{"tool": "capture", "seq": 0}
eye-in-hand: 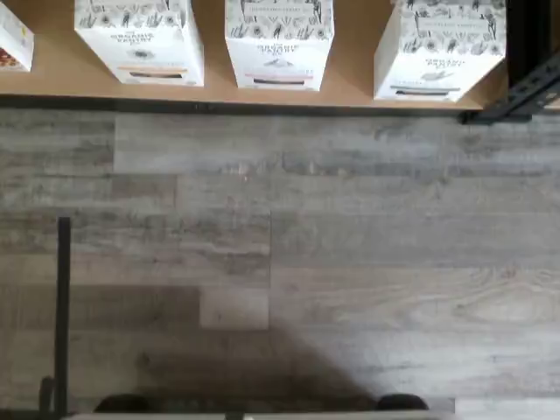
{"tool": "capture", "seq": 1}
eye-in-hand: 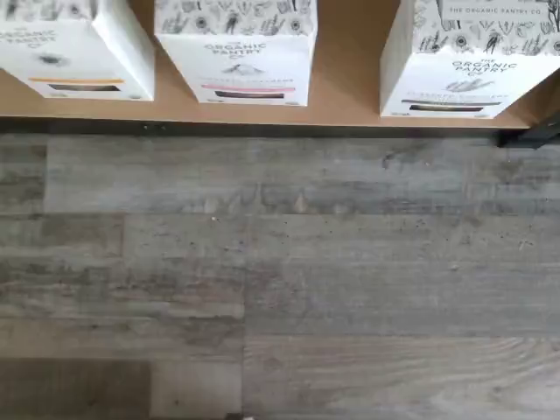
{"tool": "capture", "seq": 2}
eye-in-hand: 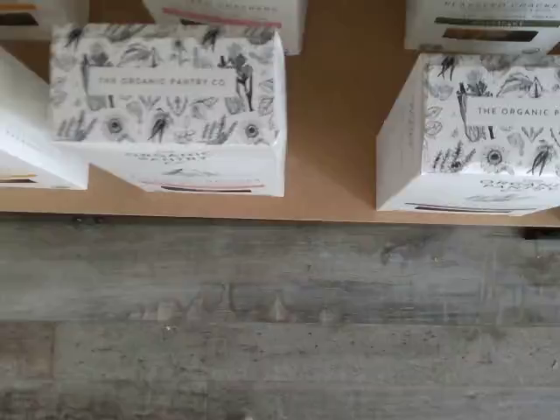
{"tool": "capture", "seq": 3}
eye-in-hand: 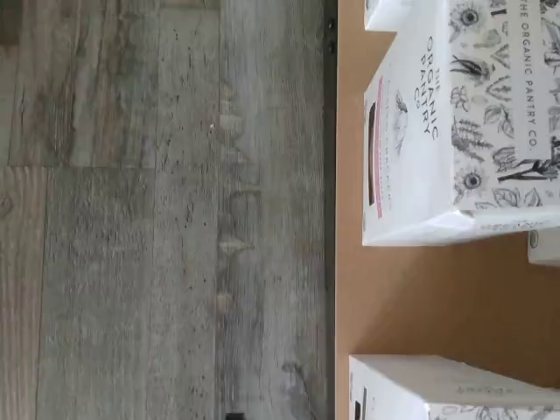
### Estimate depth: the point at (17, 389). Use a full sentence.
The point at (17, 389) lies at roughly 43.7 cm from the camera.

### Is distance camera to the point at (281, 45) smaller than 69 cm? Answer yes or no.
Yes.

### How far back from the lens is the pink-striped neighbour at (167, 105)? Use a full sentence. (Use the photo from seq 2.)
The range from the camera to the pink-striped neighbour at (167, 105) is 27.4 cm.

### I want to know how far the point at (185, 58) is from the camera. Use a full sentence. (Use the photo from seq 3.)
The range from the camera to the point at (185, 58) is 47.1 cm.

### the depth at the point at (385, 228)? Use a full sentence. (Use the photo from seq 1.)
In camera coordinates, the point at (385, 228) has a depth of 63.8 cm.

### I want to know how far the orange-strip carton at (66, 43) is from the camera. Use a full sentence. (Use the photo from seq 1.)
The distance between the lens and the orange-strip carton at (66, 43) is 44.1 cm.

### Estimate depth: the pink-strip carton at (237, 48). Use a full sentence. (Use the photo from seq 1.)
Seen from the camera, the pink-strip carton at (237, 48) lies at a depth of 42.3 cm.

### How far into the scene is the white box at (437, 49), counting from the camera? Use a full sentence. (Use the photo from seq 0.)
From the lens, the white box at (437, 49) is about 59.4 cm away.

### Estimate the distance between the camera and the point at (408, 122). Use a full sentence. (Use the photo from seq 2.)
In camera coordinates, the point at (408, 122) has a depth of 31.0 cm.

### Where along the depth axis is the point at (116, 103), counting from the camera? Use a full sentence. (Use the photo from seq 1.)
Along the camera's viewing axis, the point at (116, 103) is 58.1 cm out.

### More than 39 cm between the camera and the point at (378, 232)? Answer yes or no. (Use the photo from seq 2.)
Yes.

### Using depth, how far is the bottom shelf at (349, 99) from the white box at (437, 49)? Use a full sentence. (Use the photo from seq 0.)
The segment joining the bottom shelf at (349, 99) and the white box at (437, 49) has a length of 20.0 cm.

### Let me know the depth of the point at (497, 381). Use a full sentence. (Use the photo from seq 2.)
By my estimate, the point at (497, 381) is 50.3 cm from the camera.

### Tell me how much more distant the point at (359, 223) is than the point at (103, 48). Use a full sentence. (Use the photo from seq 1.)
The camera's distance to the point at (359, 223) is greater than its distance to the point at (103, 48) by 18.9 cm.

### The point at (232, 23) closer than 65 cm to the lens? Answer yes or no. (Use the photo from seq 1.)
Yes.

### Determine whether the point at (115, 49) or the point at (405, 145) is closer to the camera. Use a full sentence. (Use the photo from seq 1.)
Weighing the point at (115, 49) against the point at (405, 145) for camera distance, the nearer is the point at (115, 49).

